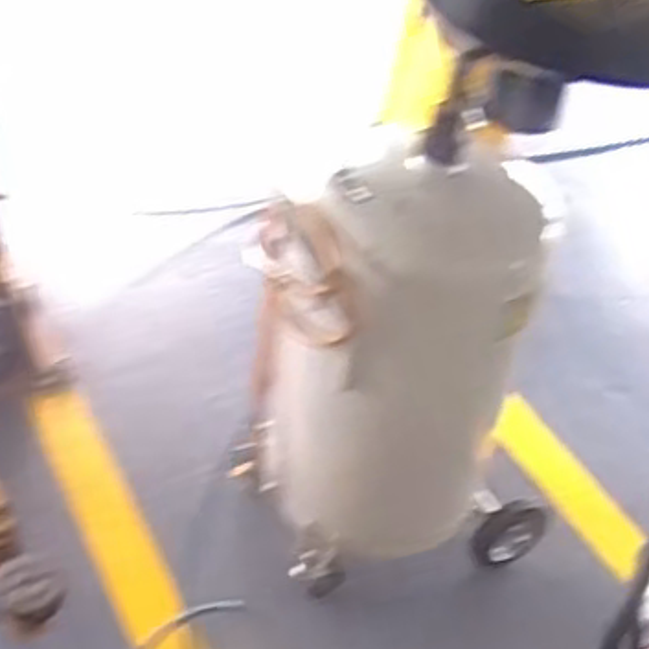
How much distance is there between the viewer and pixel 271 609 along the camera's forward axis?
171.1 centimetres

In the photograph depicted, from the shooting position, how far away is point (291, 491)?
68.95 inches

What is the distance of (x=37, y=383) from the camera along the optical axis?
2.123 meters

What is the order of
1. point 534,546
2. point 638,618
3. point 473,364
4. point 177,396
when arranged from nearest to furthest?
point 638,618, point 473,364, point 534,546, point 177,396

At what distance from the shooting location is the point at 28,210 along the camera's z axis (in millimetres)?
2388

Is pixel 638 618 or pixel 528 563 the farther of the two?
pixel 528 563

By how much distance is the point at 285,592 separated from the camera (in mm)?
1721

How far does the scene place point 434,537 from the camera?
5.926ft

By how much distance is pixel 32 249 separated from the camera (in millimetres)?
2424

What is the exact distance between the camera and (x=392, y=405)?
1616mm

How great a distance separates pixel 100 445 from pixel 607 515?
92.5 cm

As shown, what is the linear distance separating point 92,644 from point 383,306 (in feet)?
3.180

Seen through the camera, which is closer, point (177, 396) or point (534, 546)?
point (534, 546)

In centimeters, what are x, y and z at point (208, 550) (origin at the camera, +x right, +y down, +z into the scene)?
(-18.6, 36.4, 172.4)

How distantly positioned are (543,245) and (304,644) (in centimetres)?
72.4

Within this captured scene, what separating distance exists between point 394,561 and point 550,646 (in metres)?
0.315

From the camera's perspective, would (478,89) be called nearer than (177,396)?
Yes

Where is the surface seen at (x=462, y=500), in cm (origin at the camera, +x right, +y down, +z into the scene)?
(23.2, 29.8, 183.7)

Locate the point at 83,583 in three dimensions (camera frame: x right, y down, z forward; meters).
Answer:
(-0.459, 0.494, 2.028)

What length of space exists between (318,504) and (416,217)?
49.7 centimetres

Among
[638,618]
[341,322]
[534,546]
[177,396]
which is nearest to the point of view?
[638,618]

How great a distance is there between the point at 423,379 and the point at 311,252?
1.175 feet

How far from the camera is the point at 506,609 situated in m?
1.837
